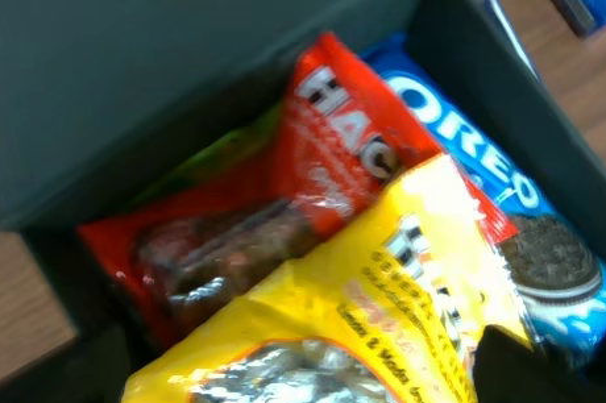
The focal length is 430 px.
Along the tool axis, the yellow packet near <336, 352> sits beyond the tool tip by 3.6 centimetres.
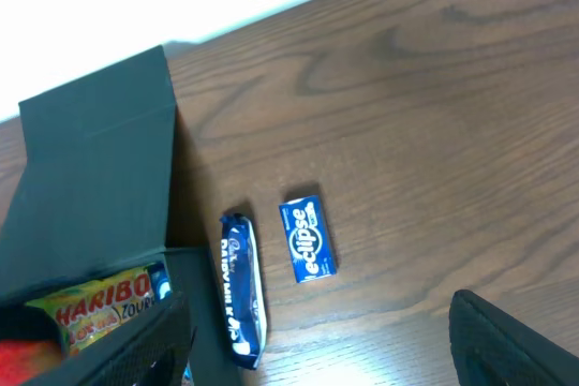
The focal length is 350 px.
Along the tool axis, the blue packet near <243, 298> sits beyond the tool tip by 18.8 centimetres.
